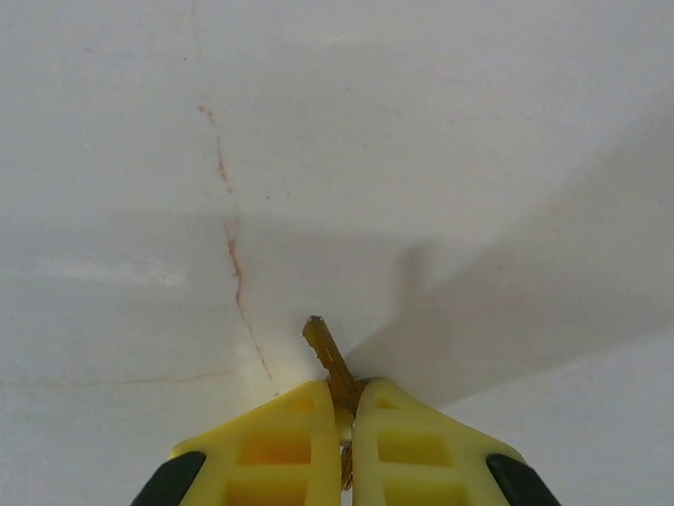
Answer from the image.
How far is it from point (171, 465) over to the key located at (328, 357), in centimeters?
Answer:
roughly 3.7cm
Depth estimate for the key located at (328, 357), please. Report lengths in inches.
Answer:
3.5in from the camera.
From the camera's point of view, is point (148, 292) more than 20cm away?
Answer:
no
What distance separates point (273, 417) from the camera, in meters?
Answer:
Close to 0.075m.
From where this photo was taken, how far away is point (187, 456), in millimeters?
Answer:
That's 63mm.
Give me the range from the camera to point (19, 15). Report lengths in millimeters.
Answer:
The camera is 66mm from point (19, 15).
